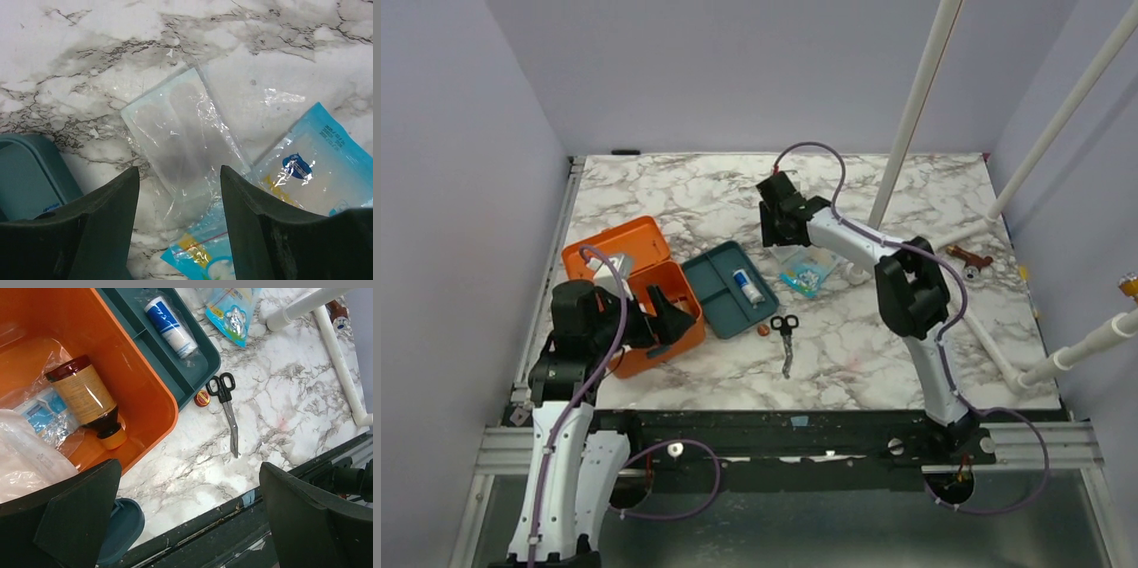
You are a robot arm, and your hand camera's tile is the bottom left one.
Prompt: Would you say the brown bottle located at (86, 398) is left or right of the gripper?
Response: left

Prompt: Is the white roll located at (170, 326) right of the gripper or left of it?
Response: left

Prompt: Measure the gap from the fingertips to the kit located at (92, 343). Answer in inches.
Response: 6.3

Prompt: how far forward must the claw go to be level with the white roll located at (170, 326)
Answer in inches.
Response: 9.6

